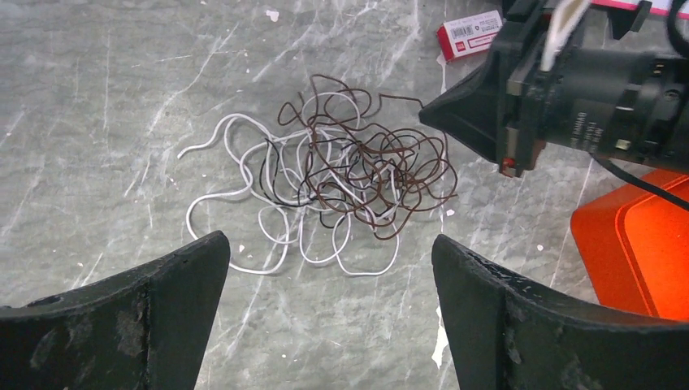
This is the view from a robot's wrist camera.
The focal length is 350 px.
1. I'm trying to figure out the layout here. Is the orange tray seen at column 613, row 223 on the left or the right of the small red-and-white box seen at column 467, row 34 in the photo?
Right
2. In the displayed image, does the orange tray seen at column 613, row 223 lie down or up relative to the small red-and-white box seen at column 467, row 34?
Down
